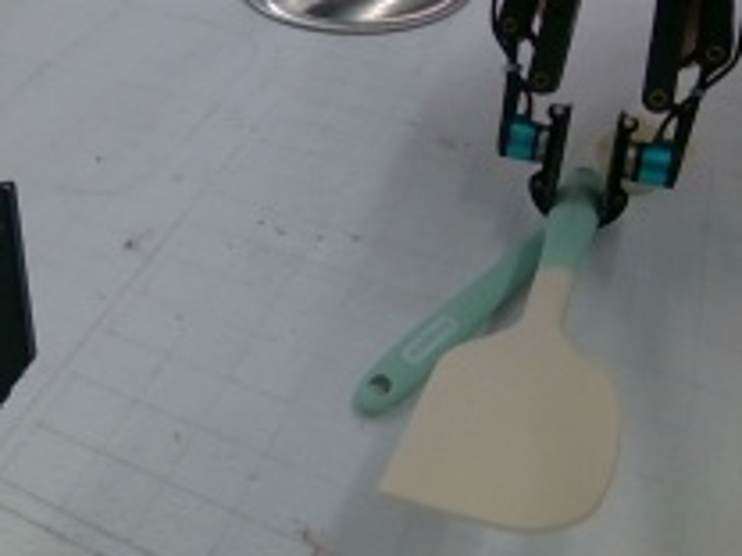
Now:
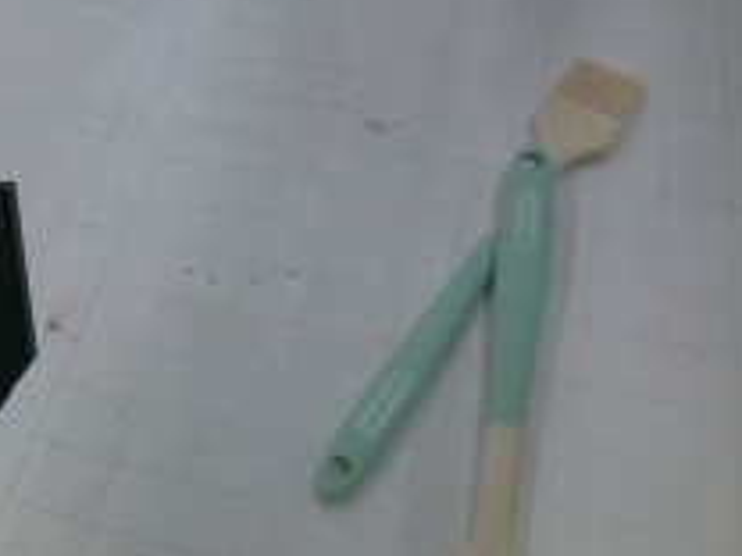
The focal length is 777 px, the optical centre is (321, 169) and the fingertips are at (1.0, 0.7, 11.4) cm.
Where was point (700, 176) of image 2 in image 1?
out of view
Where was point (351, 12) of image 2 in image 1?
[434, 60]
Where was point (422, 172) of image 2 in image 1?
[484, 180]
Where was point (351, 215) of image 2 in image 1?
[414, 203]
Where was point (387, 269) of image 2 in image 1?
[442, 245]
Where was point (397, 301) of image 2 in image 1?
[449, 270]
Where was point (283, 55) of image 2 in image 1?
[370, 82]
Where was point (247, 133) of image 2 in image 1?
[330, 132]
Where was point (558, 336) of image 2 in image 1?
[596, 320]
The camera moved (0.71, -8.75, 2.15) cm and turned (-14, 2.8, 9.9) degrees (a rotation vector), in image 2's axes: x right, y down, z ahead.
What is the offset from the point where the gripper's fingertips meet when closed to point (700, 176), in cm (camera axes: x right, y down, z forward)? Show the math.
In image 1: out of view, so can't triangulate
Depth by eye ≈ 29.1 cm
Right of the camera = (x − centre x) × depth ÷ focal length = (700 − 321) × 29.1 ÷ 777 = 14.2 cm
Down from the camera = (y − centre y) × depth ÷ focal length = (176 − 169) × 29.1 ÷ 777 = 0.3 cm
From the fingertips = (right, down, depth) − fingertips = (14.2, 0.3, 29.1) − (1.0, 0.7, 11.4) = (13.2, -0.4, 17.7) cm
Is that point where the fingertips would close? no
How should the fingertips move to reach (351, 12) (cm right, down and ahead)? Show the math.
In image 1: (434, 60)
Lens distortion: small
Corrected for the turn = (434, 60) rotated by (14, -2.8, -9.9) degrees = (363, -159)
Disparity in y = -159 − 12 = -171 px
Pixels from centre = -159 − 169 = -328 px
Depth = (focal length × move down − pixels from centre × move ahead) ÷ disparity = (777 × (-8.75) − (-328) × 2.15) ÷ (-171) = (-6798.75 − (-705.2)) ÷ (-171) = -6093.55 ÷ (-171) = 35.6 cm
Right of the camera = (x − centre x) × depth ÷ focal length = (351 − 321) × 35.6 ÷ 777 = 1.4 cm
Down from the camera = (y − centre y) × depth ÷ focal length = (12 − 169) × 35.6 ÷ 777 = -7.2 cm
From the fingertips = (right, down, depth) − fingertips = (1.4, -7.2, 35.6) − (1.0, 0.7, 11.4) = (0.4, -7.9, 24.2) cm
Is that point where the fingertips would close? no
